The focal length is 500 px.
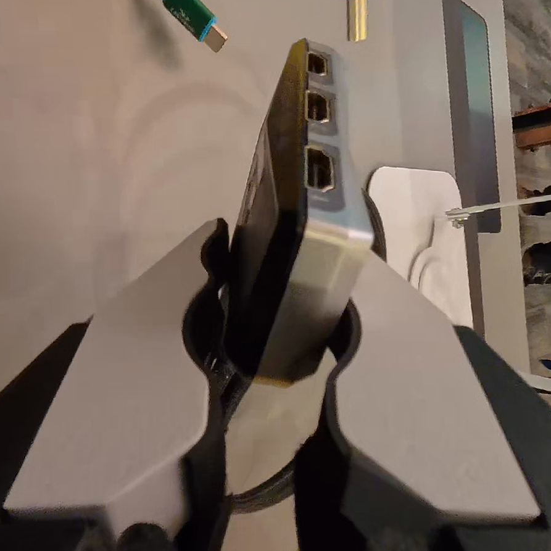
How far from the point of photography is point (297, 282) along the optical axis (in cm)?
8.6

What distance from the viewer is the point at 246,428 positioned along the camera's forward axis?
0.956 ft

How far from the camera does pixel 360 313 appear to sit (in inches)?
3.83

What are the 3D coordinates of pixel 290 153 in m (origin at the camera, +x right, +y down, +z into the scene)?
(0.003, -0.023, 0.095)

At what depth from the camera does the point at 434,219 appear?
46.2cm

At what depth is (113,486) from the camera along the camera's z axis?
6.5 cm

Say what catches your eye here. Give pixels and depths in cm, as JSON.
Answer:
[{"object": "HDMI switch", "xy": [287, 226], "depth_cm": 8.2}]

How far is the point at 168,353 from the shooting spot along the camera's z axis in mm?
86

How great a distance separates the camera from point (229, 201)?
290 millimetres

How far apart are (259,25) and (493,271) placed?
1.315ft

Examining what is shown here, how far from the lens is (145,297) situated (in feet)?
0.327

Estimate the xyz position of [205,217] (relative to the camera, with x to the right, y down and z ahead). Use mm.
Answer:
(-39, -32, 277)
